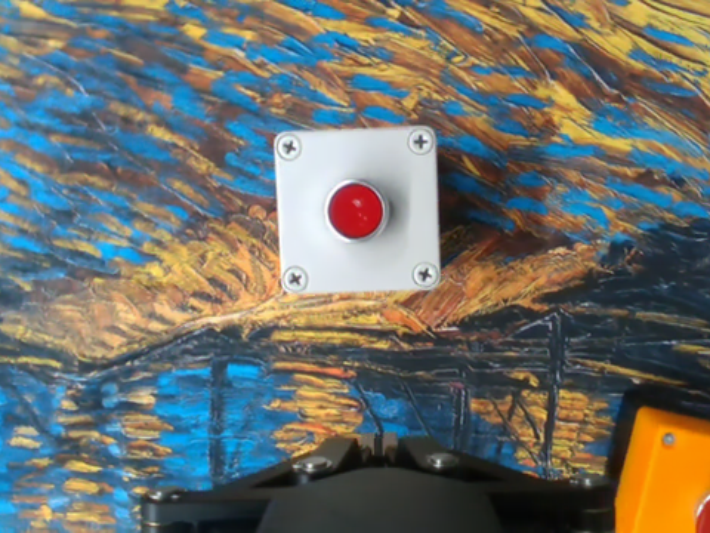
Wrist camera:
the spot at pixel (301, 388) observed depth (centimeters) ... 40
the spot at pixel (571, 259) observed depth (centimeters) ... 37
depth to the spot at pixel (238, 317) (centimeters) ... 40
